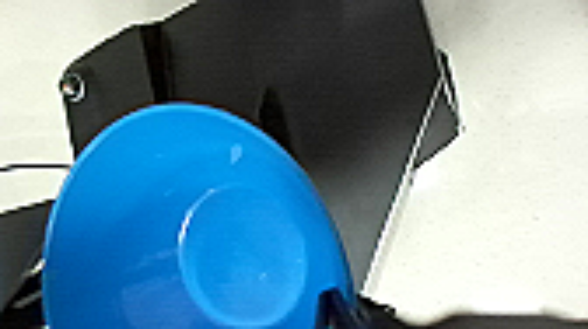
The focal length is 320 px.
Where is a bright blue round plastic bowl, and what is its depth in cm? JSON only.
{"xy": [194, 246], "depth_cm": 18.0}
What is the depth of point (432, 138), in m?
0.406
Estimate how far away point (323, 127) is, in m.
0.414
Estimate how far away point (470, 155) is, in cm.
63.3
